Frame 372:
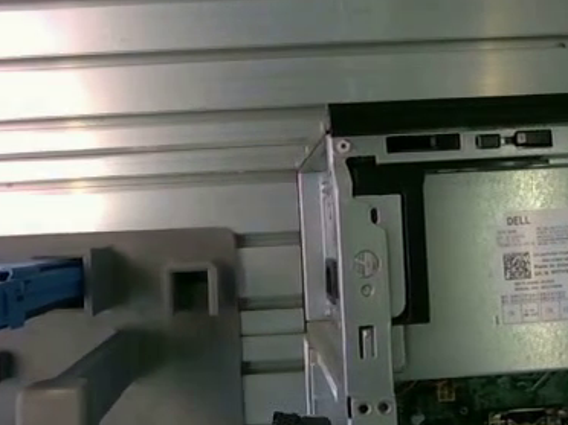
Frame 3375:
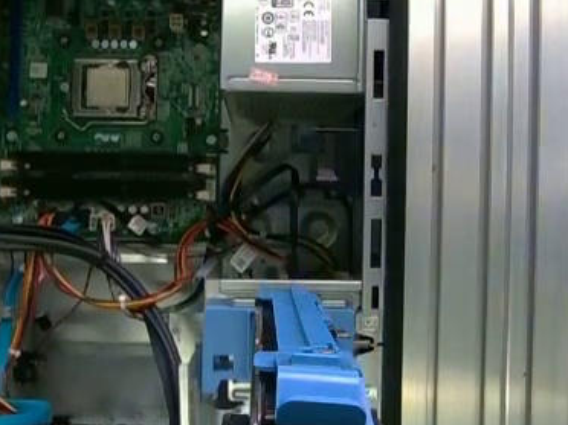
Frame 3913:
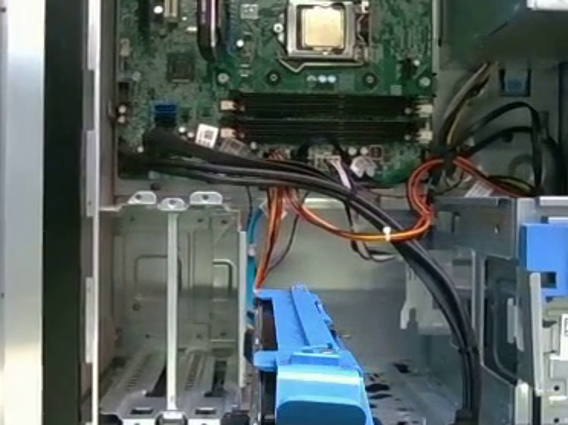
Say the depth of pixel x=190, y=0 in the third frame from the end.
Its depth is about 15.1 inches.
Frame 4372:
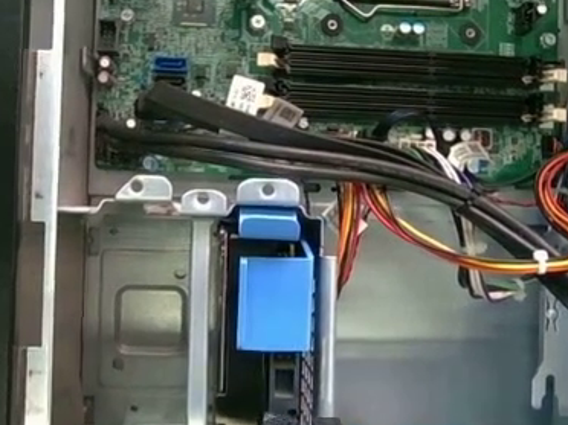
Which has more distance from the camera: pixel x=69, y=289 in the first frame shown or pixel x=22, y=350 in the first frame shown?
The more distant is pixel x=22, y=350 in the first frame shown.
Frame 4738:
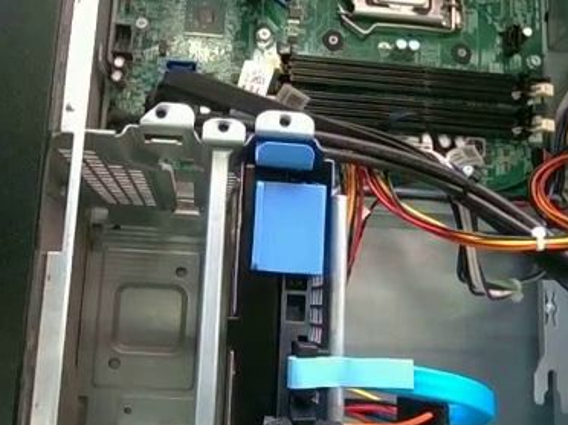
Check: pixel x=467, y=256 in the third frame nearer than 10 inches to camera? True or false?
false
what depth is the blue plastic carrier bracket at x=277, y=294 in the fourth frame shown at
About 6.6 inches from the camera.
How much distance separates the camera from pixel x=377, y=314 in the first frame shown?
It's roughly 8.2 inches from the lens.
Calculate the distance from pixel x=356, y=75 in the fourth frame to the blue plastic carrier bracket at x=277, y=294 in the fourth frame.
My estimate is 6.9 inches.
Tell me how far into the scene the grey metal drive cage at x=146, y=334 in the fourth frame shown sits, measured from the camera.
It's about 12.4 inches away.
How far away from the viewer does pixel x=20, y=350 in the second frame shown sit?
Around 17.6 inches.
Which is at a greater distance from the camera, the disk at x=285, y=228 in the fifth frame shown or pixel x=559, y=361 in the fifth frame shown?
Looks like pixel x=559, y=361 in the fifth frame shown.
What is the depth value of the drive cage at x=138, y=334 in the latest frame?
It's roughly 12.3 inches from the lens.
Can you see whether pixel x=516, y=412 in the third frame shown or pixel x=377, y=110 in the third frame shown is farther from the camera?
Looks like pixel x=377, y=110 in the third frame shown.
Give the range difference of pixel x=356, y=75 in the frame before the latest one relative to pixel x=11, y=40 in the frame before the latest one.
Around 6.5 inches, I think.
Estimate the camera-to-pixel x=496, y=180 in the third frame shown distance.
Its depth is about 18.6 inches.
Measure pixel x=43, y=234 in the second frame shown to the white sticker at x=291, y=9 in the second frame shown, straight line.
About 8.8 inches, straight-line.
